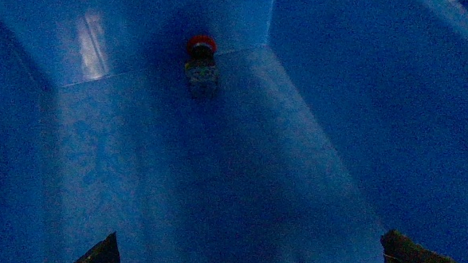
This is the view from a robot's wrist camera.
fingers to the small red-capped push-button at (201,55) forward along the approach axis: 14.1 inches.
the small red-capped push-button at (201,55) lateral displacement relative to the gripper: Left by 1.2 inches.
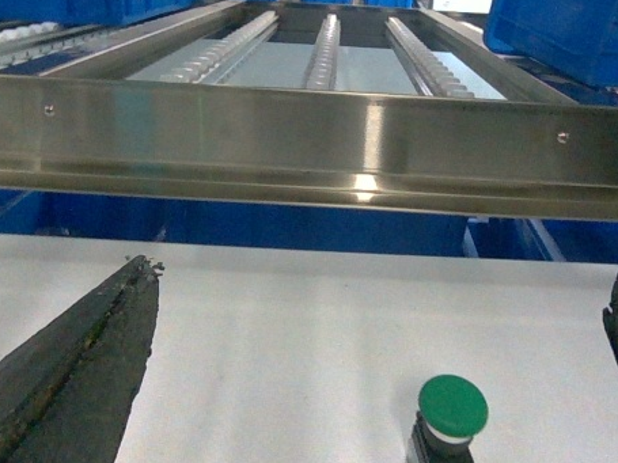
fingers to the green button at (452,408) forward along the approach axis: 4.5 inches.
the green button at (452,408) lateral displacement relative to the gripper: Right by 2.2 inches.
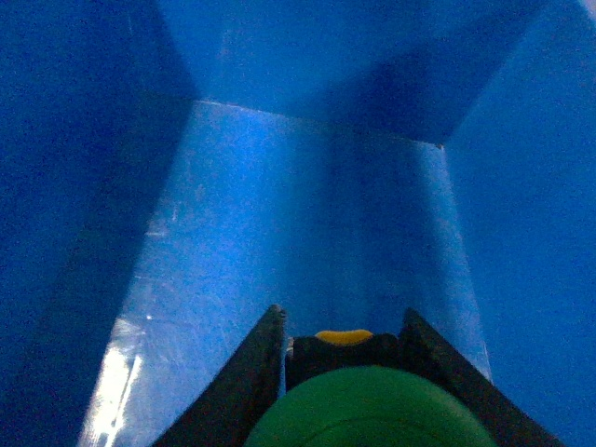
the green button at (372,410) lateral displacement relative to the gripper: Right by 0.1 inches.
